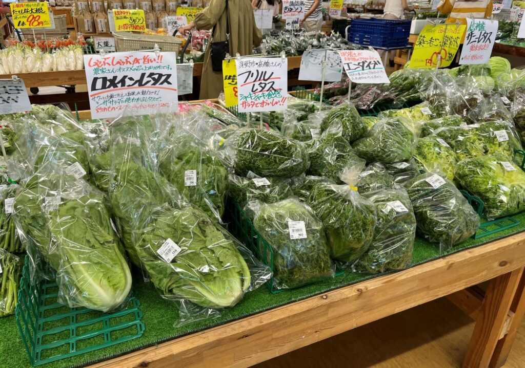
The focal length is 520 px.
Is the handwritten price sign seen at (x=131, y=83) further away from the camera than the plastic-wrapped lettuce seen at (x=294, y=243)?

yes

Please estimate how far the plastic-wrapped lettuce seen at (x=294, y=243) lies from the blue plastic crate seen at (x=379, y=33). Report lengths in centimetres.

378.0 centimetres

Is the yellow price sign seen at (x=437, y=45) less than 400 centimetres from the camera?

yes

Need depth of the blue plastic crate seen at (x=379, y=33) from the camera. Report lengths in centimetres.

464.7 centimetres

